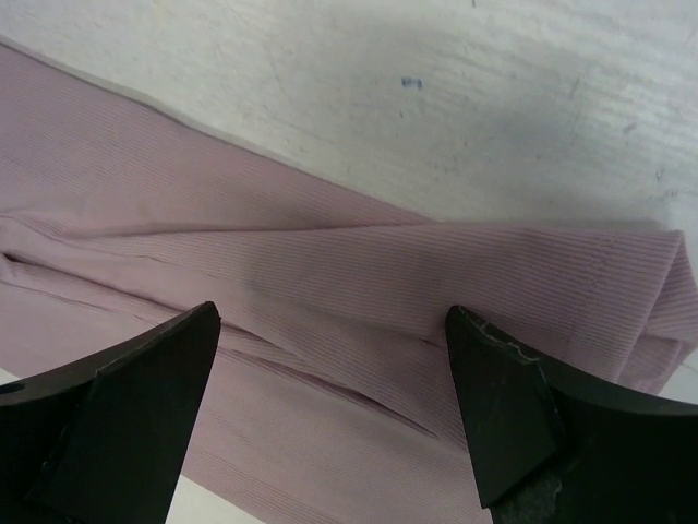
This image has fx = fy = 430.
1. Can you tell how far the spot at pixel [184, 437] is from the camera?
Looks like 4.8 inches.
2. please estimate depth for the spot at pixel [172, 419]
Around 4.4 inches.
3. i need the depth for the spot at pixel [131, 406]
3.6 inches, roughly.
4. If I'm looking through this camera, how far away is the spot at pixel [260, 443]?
8.5 inches from the camera.
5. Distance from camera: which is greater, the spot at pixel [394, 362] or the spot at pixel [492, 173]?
The more distant is the spot at pixel [394, 362].
